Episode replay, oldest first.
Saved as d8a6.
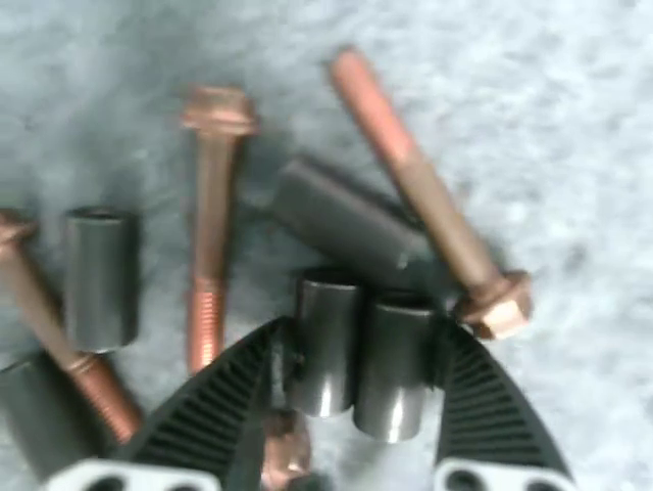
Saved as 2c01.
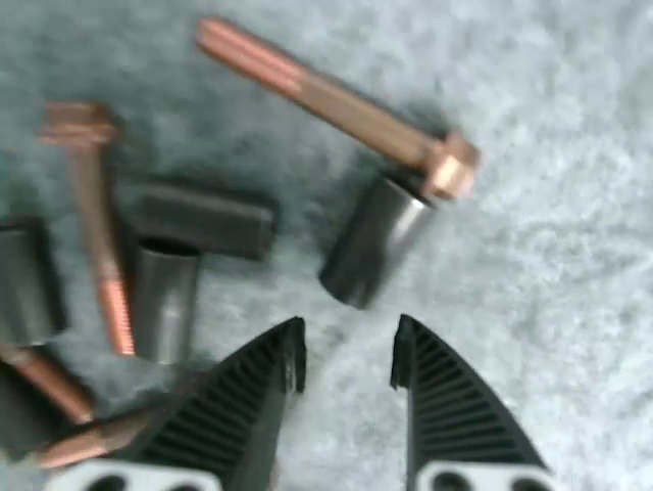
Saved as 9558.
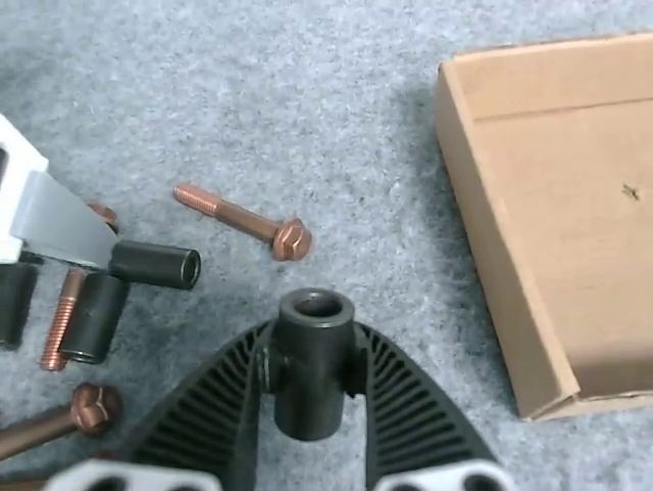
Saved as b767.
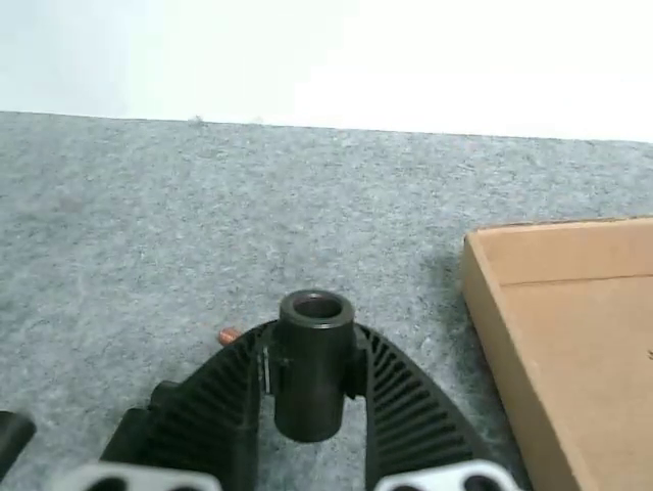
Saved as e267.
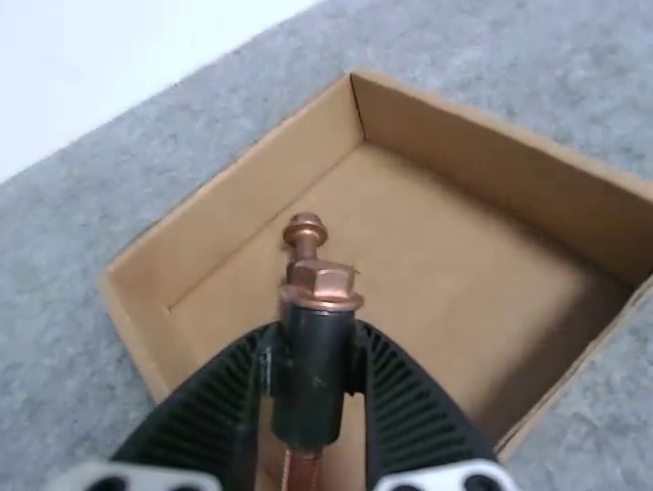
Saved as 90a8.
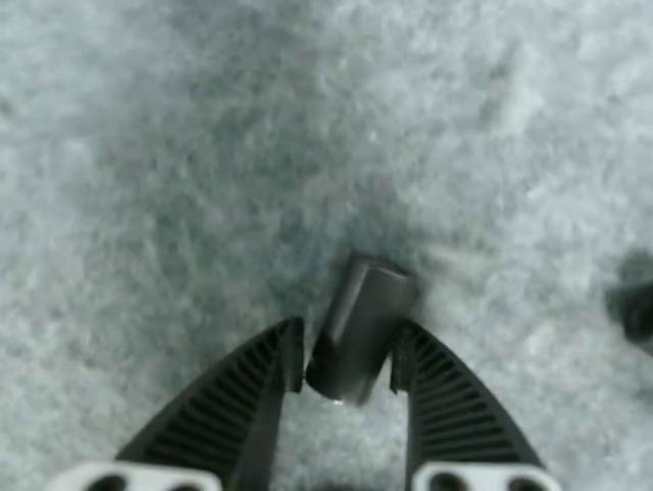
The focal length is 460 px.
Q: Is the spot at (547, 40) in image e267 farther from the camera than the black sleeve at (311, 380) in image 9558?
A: Yes
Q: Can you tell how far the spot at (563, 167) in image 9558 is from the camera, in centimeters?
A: ~22.4 cm
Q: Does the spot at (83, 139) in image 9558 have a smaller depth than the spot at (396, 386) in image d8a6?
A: No
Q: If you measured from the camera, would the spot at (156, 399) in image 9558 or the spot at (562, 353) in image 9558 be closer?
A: The spot at (562, 353) in image 9558
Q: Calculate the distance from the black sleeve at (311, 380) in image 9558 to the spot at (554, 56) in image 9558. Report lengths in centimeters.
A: ~19.0 cm
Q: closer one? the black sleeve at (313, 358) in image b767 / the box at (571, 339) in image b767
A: The black sleeve
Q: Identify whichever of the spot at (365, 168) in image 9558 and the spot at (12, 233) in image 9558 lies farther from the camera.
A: The spot at (365, 168) in image 9558
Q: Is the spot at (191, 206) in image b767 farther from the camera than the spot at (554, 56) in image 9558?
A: Yes
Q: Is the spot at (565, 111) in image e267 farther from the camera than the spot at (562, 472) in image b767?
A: Yes
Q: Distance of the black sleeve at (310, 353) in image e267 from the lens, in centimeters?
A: ~11.0 cm
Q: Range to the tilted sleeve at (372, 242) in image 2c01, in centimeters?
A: ~11.6 cm
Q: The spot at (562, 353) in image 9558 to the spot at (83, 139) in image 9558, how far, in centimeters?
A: ~24.9 cm
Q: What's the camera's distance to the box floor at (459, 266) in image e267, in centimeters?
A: ~18.7 cm
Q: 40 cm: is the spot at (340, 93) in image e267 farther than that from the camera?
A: No
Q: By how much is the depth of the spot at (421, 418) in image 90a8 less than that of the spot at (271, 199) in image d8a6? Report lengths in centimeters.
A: 2.7 cm
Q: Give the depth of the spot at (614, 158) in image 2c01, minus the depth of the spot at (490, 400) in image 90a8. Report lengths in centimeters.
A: 2.8 cm
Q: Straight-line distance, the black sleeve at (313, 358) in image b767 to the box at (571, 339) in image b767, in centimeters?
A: ~17.7 cm
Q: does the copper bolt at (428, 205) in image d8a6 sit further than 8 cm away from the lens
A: Yes
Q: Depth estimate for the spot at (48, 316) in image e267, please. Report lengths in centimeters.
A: ~24.8 cm
